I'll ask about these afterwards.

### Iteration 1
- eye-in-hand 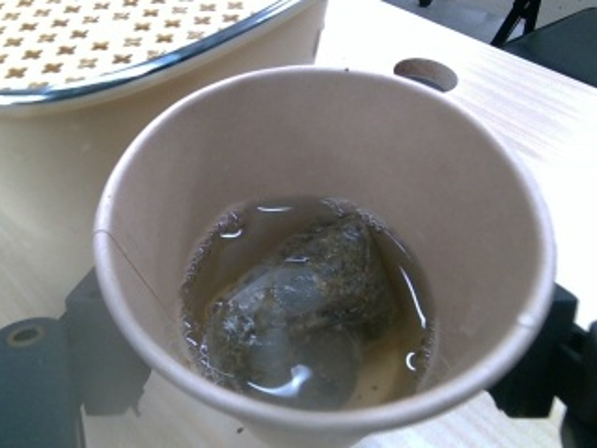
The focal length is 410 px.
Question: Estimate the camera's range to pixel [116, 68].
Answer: 12.8 centimetres

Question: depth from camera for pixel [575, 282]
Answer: 21.8 centimetres

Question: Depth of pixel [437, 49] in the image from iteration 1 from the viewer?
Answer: 35.7 centimetres

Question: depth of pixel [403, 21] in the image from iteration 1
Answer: 38.6 centimetres


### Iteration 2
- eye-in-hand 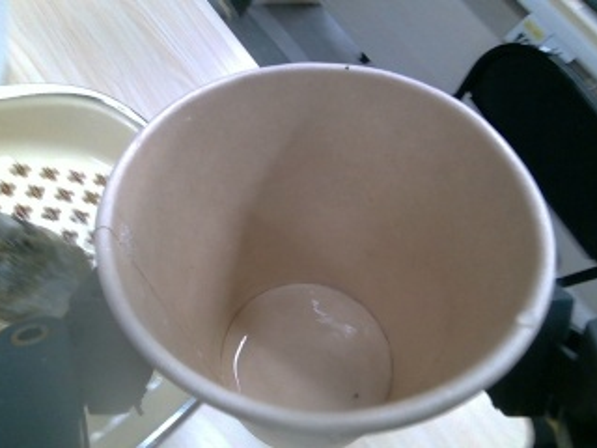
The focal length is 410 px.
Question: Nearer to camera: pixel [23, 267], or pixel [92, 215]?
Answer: pixel [23, 267]

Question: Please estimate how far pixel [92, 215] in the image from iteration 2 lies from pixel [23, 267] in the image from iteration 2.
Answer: 4.0 centimetres


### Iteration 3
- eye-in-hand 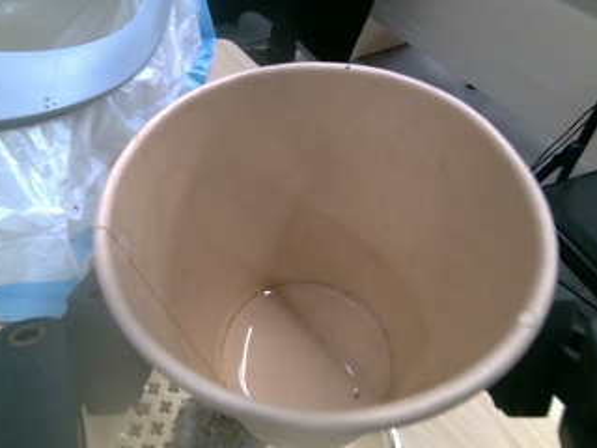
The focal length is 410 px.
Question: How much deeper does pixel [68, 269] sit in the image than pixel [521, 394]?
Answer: 7.8 centimetres

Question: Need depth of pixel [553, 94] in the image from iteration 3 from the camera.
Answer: 137.3 centimetres

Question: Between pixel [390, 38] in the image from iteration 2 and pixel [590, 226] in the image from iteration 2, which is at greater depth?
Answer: pixel [390, 38] in the image from iteration 2


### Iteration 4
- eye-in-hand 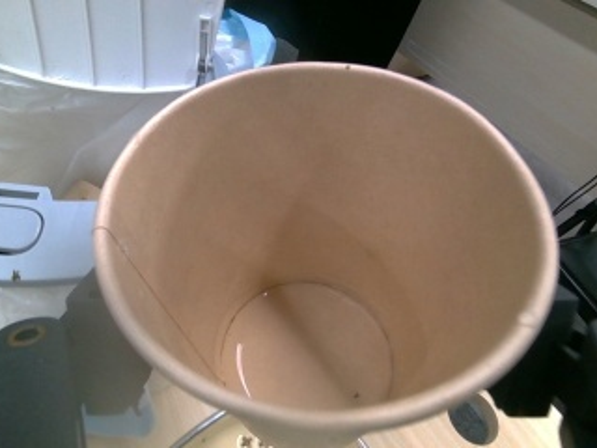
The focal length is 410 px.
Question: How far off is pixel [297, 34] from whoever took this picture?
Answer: 141.9 centimetres

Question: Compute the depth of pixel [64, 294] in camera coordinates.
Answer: 15.9 centimetres

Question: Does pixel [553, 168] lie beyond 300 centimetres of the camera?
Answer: nope

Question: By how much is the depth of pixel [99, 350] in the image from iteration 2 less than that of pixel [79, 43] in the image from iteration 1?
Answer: 6.9 centimetres

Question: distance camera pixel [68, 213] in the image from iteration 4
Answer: 16.1 centimetres

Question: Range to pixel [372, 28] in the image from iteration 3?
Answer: 183.3 centimetres

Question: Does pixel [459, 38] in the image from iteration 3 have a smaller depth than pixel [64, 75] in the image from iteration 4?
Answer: nope

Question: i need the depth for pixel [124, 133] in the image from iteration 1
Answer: 8.0 centimetres

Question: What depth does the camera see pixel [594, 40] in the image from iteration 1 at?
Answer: 87.6 centimetres

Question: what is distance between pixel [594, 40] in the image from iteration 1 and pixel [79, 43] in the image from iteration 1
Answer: 104.8 centimetres

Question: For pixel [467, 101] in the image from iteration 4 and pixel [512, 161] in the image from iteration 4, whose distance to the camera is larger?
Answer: pixel [467, 101] in the image from iteration 4

